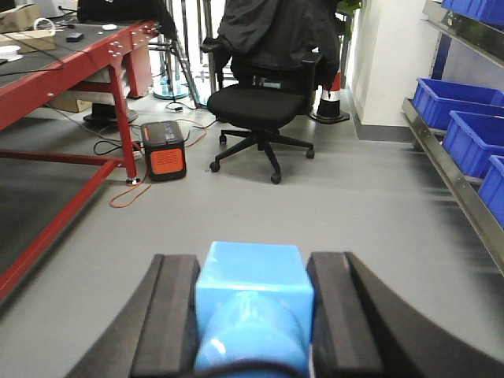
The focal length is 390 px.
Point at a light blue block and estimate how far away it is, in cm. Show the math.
Location: (252, 302)
Edge pixels: (196, 306), (312, 311)
Apparent size = √((312 − 196)² + (311 − 306)²) = 116 px
Real size ≈ 2.9 cm
Distance from the camera = focal length × real size ÷ apparent size = 390 × 2.9 ÷ 116 = 9.8 cm
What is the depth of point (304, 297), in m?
0.097
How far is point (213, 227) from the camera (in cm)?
187.7
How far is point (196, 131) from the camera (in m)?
2.800
